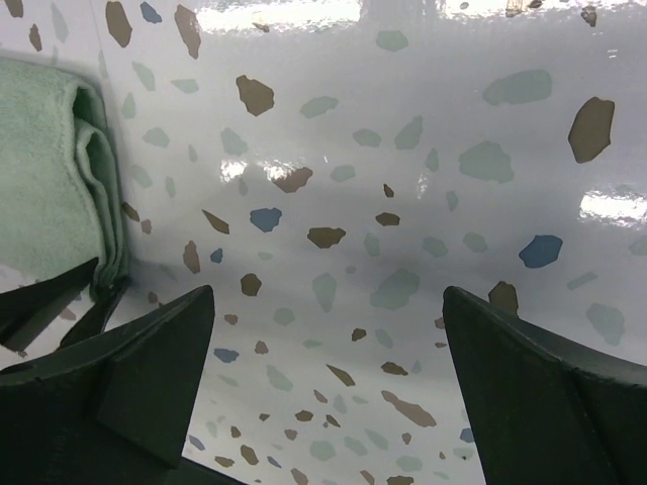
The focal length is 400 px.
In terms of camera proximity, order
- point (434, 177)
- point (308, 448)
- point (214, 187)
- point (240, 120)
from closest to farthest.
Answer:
point (434, 177), point (240, 120), point (214, 187), point (308, 448)

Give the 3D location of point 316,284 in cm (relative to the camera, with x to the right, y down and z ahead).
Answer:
(-0.7, 1.8, 19.8)

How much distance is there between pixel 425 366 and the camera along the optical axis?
192 mm

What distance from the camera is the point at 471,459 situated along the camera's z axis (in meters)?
0.204

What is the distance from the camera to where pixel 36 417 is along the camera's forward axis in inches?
2.37

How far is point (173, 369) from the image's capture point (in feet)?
0.365

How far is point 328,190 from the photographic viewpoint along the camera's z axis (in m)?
0.175

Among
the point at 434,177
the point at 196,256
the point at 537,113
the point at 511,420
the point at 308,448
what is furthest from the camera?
the point at 308,448

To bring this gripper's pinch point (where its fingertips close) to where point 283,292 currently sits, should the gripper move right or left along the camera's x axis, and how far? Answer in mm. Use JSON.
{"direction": "left", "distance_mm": 24}

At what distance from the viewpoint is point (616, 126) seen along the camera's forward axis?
0.126m

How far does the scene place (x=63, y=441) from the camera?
0.066m

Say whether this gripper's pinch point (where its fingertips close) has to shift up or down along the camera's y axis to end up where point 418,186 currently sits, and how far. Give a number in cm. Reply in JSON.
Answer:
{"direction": "up", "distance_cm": 4.3}

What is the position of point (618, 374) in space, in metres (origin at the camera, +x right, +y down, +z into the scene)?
(0.050, 0.022, 0.068)

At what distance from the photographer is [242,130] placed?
18.0cm

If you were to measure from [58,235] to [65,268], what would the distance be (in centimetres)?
2.5

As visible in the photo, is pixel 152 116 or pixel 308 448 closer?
pixel 152 116

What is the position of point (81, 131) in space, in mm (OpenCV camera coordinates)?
(-127, -60, 200)

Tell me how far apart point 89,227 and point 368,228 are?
0.599 ft

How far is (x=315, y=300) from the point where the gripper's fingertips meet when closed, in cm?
5.5

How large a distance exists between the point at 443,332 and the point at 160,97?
17.4 cm

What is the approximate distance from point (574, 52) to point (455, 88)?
3.7 centimetres

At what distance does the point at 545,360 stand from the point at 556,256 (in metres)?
0.082

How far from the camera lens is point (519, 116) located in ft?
0.445

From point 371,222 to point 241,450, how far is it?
8.23 inches

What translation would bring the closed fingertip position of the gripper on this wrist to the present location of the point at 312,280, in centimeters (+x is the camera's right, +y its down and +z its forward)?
(-0.8, -0.2, 4.9)

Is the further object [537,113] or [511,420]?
[537,113]

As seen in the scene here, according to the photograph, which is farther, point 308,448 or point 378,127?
point 308,448
